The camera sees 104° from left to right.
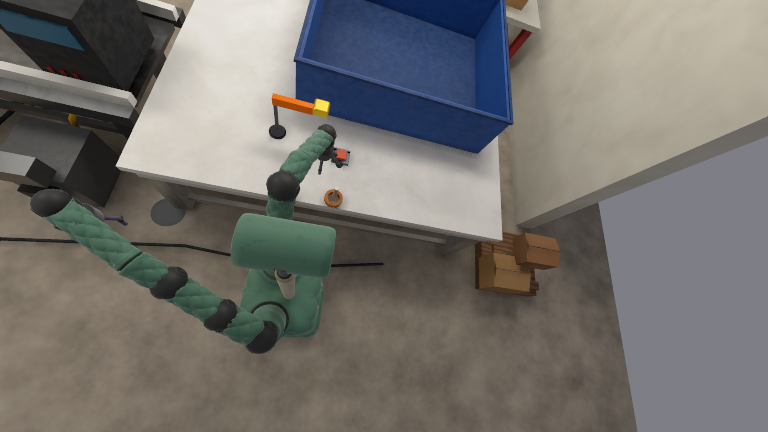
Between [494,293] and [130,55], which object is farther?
[494,293]

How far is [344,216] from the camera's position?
2.785 m

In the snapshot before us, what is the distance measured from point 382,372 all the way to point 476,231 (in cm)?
137.4

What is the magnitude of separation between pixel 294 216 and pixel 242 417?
4.855 ft

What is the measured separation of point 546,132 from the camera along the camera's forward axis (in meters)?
3.087

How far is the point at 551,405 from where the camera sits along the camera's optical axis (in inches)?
108.15

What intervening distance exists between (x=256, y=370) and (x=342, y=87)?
209.5cm

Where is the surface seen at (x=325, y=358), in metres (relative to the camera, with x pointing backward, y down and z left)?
(-2.364, 1.124, 0.461)

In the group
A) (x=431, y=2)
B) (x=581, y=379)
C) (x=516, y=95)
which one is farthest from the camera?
(x=516, y=95)

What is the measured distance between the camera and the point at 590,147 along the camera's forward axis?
99.84 inches

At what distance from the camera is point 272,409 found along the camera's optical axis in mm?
2165

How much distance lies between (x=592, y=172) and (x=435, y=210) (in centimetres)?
141.9

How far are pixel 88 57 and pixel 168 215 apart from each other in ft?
3.819

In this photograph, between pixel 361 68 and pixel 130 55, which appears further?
pixel 361 68

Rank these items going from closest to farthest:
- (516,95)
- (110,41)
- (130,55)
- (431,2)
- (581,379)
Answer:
(110,41) → (130,55) → (431,2) → (581,379) → (516,95)

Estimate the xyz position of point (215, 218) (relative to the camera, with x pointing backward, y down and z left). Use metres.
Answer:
(-2.473, 0.021, 1.390)

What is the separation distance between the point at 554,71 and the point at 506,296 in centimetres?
238.9

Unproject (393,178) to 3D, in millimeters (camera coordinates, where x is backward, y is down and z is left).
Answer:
(-2152, -269, -68)

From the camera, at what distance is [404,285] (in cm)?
273.0

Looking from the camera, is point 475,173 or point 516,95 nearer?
point 475,173

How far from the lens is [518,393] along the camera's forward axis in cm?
269.9

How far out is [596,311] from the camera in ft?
10.565

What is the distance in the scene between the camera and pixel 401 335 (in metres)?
2.581
